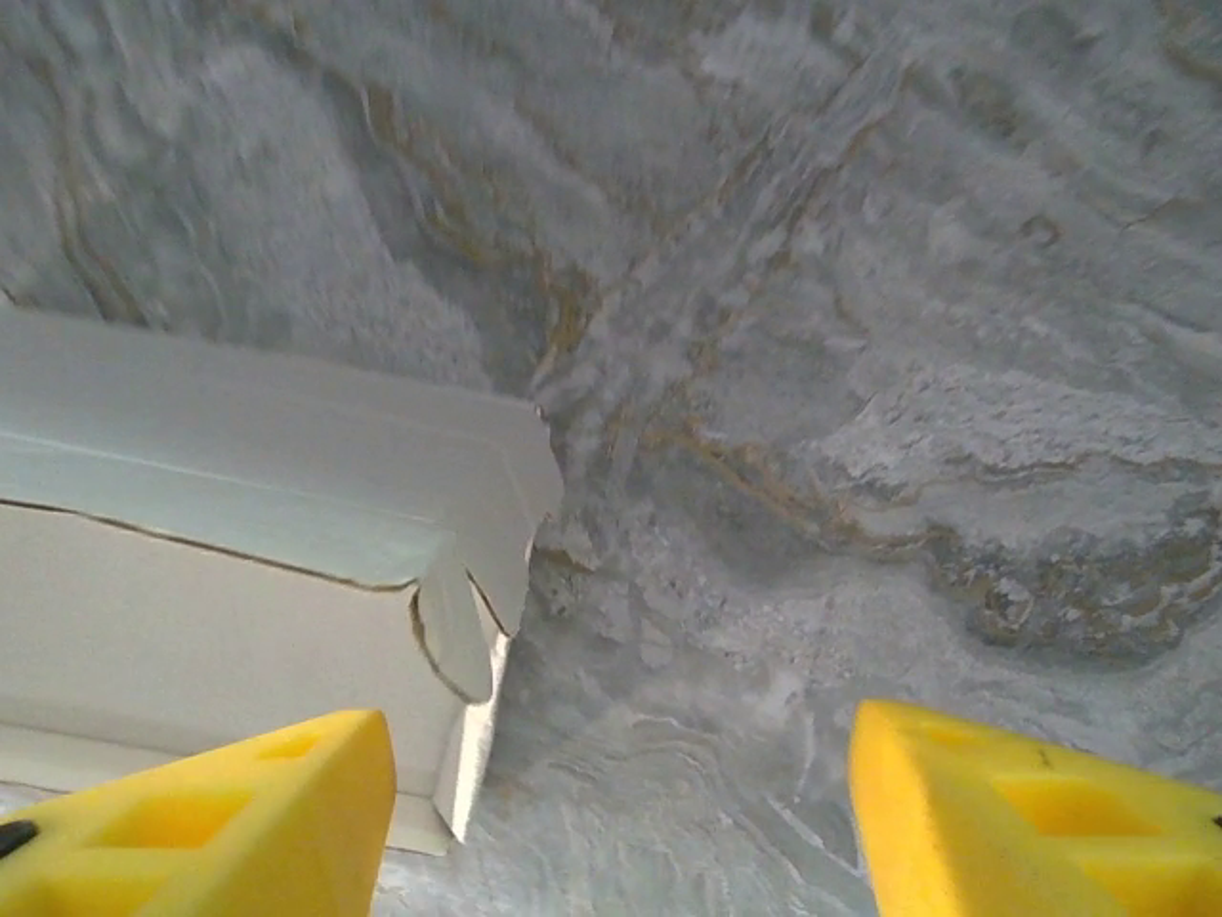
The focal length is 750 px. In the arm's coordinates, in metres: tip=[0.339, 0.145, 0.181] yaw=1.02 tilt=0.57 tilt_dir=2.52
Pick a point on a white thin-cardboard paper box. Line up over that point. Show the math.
White thin-cardboard paper box: at (291, 600)
Spot straight below the gripper: (600, 624)
Offset right in the picture: about -0.105 m
Offset up in the picture: about 0.011 m
Picture right, in the arm's axes = (cos(yaw), sin(yaw)) = (cos(1.02), sin(1.02)) = (0.523, 0.852)
Picture up, in the arm's axes = (-sin(yaw), cos(yaw)) = (-0.852, 0.523)
Move = offset right * picture right + offset up * picture up = -0.105 * (0.523, 0.852) + 0.011 * (-0.852, 0.523) = (-0.064, -0.084) m
New position = tip + move = (0.339, 0.145) + (-0.064, -0.084) = (0.275, 0.061) m
Length of the move = sqrt((-0.064)^2 + (-0.084)^2) = 0.106 m
Lined up before the move (within 0.02 m)? 0.106 >= 0.02, so no
